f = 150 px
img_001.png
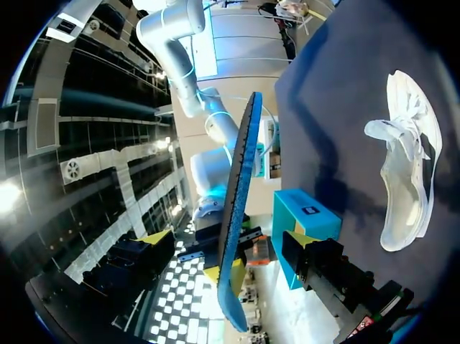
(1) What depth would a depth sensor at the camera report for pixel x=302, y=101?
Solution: about 1.8 ft
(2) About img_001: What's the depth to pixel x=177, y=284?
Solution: about 20.8 ft
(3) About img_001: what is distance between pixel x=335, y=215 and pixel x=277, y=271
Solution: about 14.0 ft
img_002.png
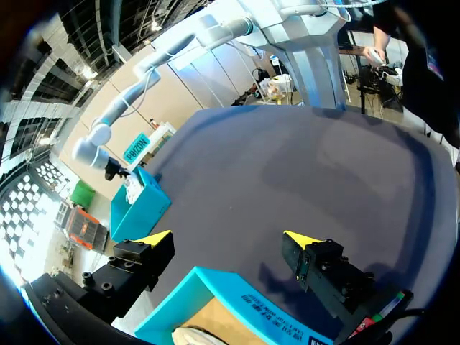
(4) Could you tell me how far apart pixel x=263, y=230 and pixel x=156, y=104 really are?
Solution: about 7.7 ft
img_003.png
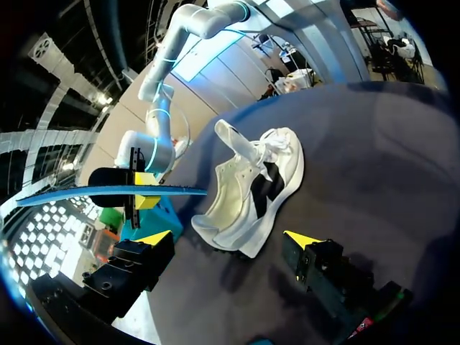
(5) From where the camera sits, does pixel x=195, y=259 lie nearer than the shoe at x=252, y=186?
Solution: nope
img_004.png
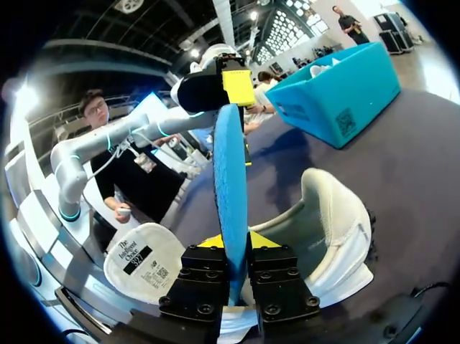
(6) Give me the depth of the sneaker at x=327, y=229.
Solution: about 0.2 ft
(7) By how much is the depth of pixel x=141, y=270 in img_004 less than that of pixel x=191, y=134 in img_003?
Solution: 6.9 ft
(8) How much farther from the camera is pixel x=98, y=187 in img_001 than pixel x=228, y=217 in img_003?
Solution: 11.4 ft
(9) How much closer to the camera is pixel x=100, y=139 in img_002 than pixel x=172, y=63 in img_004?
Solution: 14.4 ft
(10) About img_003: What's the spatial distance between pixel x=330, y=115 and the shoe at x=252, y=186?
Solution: about 0.9 ft
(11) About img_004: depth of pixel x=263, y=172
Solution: about 1.3 ft
